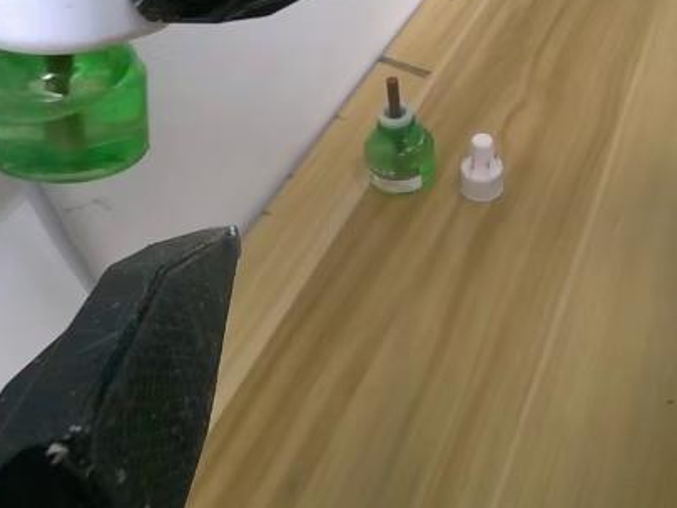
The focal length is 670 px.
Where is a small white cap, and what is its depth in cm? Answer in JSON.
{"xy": [480, 167], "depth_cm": 41.0}
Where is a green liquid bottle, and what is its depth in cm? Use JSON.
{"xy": [61, 114], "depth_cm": 15.9}
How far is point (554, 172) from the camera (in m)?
0.431
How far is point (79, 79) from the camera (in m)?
0.155
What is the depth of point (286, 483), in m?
0.308
